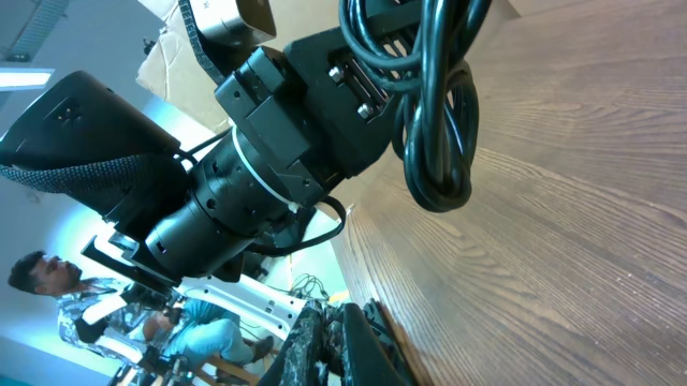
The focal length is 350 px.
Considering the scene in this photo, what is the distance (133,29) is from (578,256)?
331.7 cm

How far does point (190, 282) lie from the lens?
42.7 centimetres

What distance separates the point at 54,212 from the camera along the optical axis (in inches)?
121.29

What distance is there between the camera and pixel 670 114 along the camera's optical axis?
43.2 cm

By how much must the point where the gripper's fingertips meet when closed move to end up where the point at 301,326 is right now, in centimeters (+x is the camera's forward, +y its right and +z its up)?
(-1.9, -0.8, 0.5)

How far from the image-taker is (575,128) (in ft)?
1.770

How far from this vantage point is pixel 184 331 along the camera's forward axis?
165.2cm

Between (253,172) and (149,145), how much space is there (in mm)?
57

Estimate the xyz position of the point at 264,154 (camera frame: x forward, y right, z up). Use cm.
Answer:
(14.1, -3.1, 1.5)

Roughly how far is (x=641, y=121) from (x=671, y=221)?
16.5 cm

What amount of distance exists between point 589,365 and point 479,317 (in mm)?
144

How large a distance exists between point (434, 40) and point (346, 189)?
36.61 inches

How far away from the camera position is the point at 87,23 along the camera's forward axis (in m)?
2.665

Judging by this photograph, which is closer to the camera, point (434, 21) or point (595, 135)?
point (434, 21)

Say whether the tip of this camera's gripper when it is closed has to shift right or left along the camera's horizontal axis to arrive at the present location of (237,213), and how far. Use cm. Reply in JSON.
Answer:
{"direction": "left", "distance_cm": 5.3}

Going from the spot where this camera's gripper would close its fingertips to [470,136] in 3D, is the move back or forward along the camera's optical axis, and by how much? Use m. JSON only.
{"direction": "forward", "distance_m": 0.044}

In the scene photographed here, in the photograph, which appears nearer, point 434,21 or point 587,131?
point 434,21

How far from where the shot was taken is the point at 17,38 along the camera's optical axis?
2551mm

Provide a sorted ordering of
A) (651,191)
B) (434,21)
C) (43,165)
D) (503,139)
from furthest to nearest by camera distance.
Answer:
(503,139)
(651,191)
(43,165)
(434,21)

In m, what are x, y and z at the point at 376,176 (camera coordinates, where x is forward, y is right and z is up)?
(1.038, 0.107, 0.044)

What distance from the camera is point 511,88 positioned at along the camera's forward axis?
0.744 meters

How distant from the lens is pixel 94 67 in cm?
275.8

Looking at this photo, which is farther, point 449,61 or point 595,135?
point 595,135

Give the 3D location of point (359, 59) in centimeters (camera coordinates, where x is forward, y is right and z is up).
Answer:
(14.3, 0.8, 5.4)

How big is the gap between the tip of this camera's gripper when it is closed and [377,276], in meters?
0.654

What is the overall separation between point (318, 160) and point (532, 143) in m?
0.566

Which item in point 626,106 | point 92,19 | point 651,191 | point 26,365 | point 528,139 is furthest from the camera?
point 26,365
